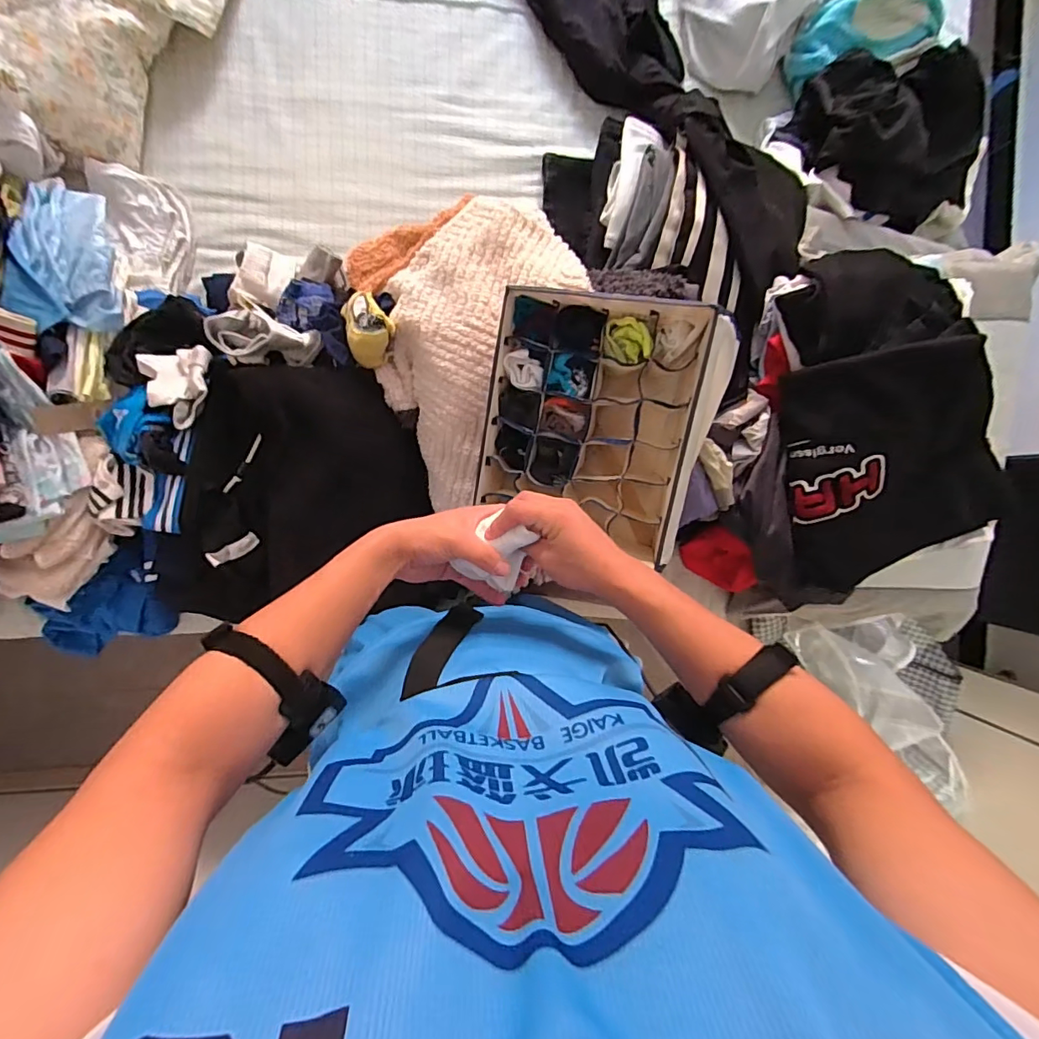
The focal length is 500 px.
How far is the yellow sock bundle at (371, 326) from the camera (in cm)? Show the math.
Edge pixels: (359, 291), (375, 370)
Physical size ≈ 11.7 cm
Size in the image = √((375 − 359)² + (370 − 291)²) = 81 px
Depth = focal length × physical size ÷ size in the image = 500 × 11.7 ÷ 81 = 72.2 cm
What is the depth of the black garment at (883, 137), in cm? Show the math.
Edge pixels: (782, 129), (983, 129)
Physical size ≈ 35.9 cm
Size in the image = 983 − 782 = 201 px
Depth = focal length × physical size ÷ size in the image = 500 × 35.9 ÷ 201 = 89.3 cm
